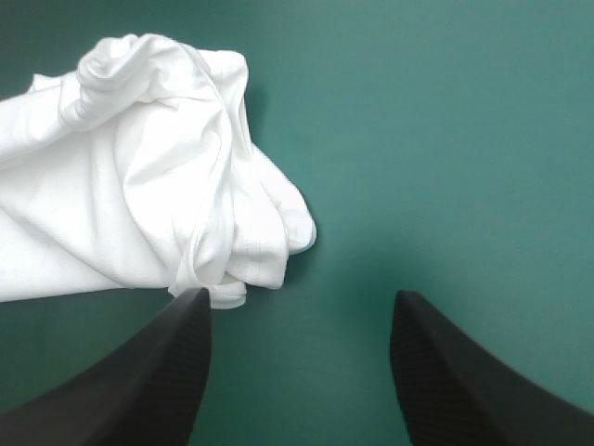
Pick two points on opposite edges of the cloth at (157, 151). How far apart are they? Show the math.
Real span ≈ 14.1 cm
Opposite edges: (157, 35), (157, 287)
Apparent span = 287 - 35 = 252 px
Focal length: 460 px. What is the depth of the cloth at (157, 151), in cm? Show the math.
Distance from the camera = focal length × real span / apparent span = 460 × 14.1 / 252 = 25.7 cm
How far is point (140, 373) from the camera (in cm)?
7.9
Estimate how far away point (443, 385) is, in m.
0.086
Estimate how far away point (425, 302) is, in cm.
11.1
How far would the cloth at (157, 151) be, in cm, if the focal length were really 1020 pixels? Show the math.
Distance from the camera = focal length × real span / apparent span = 1020 × 14.1 / 252 = 57.1 cm
